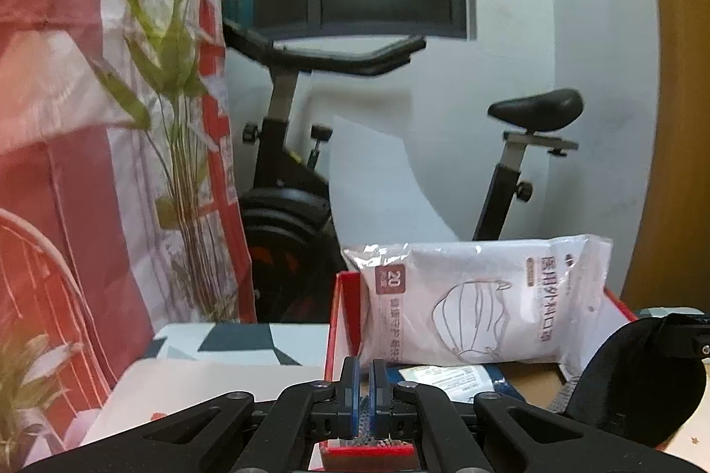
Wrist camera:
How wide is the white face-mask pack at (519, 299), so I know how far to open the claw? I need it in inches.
5.0
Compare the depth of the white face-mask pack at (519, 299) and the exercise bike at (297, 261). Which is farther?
exercise bike
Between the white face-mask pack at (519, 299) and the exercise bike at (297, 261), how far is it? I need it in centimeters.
68.9
